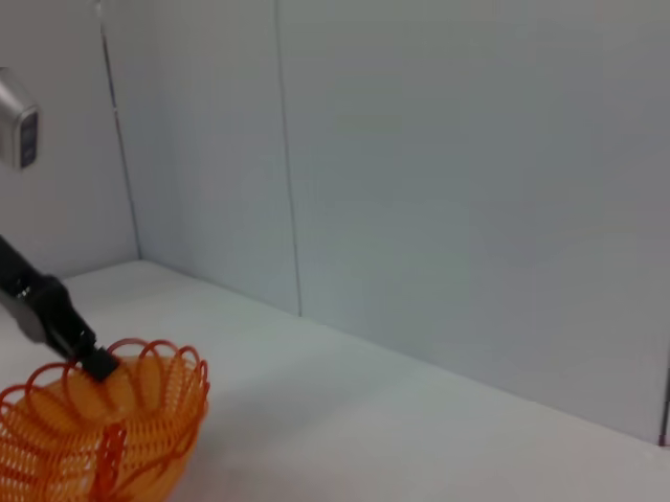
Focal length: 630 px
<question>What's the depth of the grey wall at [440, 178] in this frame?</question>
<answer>Roughly 533 millimetres.</answer>
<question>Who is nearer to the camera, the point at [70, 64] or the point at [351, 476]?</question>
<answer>The point at [351, 476] is in front.</answer>
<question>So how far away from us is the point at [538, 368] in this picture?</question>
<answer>About 519 millimetres.</answer>
